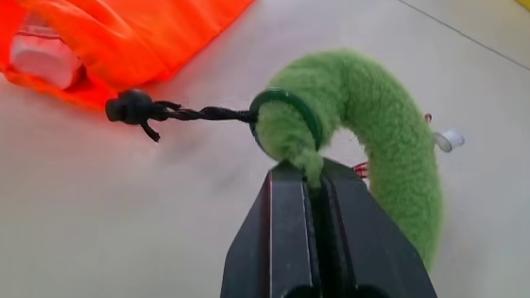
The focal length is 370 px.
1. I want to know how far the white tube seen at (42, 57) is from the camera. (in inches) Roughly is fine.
Somewhere near 8 inches.
